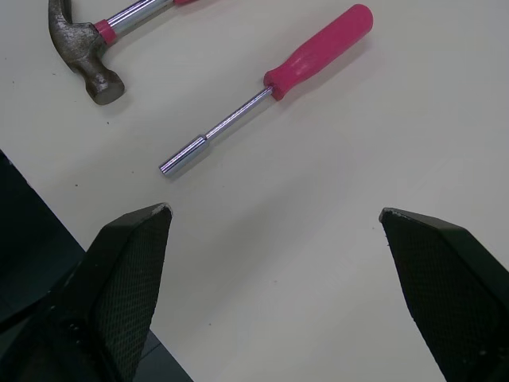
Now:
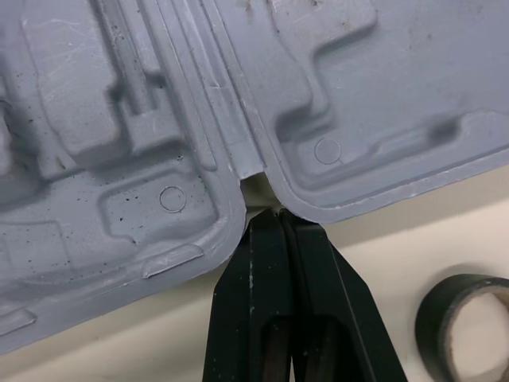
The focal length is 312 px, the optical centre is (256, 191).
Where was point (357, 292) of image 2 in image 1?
on the gripper
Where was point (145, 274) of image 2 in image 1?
out of view
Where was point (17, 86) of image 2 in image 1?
out of view
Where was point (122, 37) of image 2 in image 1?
out of view
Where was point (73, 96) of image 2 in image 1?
out of view
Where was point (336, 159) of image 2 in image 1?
out of view
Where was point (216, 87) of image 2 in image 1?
out of view
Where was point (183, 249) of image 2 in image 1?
out of view
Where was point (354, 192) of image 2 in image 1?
out of view
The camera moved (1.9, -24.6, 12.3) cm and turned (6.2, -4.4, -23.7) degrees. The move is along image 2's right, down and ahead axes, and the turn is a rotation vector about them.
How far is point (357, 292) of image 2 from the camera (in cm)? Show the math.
In image 1: it moves with the camera, so can't triangulate
Depth ≈ 6.3 cm
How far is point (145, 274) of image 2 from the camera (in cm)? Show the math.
In image 1: out of view, so can't triangulate
Depth ≈ 8.2 cm
